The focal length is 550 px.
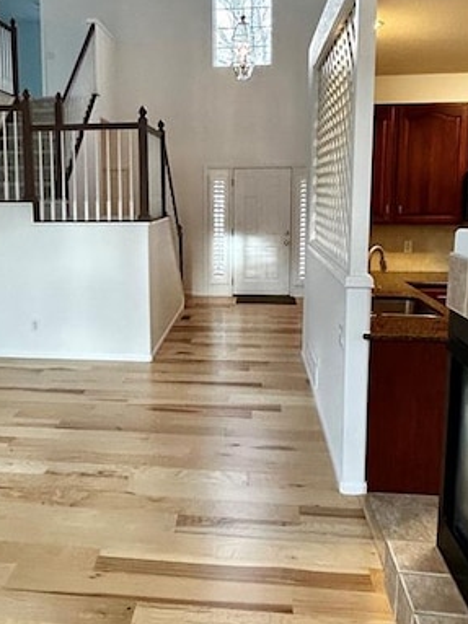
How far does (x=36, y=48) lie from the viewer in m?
10.6

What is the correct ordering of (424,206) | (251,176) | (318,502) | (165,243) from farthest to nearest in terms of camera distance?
1. (251,176)
2. (165,243)
3. (424,206)
4. (318,502)

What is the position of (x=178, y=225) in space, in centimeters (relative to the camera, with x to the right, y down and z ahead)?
(-83, -126, 759)

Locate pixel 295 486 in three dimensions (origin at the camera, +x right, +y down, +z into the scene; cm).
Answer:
(30, 91, 307)

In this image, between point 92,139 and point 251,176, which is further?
point 251,176

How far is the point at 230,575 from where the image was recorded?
7.66 feet

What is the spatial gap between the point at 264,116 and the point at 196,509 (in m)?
6.52

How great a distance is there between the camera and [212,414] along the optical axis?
3.96 meters

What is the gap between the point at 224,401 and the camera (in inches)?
166

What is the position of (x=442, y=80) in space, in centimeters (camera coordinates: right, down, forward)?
(174, -199, 470)

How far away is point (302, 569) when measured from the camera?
240 centimetres

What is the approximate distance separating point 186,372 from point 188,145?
14.6 ft

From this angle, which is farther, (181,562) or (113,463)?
(113,463)

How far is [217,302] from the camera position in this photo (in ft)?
26.3

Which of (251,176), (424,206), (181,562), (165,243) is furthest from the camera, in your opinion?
(251,176)

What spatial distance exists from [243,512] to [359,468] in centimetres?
66

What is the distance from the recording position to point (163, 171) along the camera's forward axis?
6.46 metres

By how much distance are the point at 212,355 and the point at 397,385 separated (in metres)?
2.70

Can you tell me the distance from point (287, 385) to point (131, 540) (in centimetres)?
232

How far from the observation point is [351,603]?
223cm

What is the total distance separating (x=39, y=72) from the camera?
346 inches

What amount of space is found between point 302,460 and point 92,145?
458cm

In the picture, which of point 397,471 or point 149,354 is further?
point 149,354
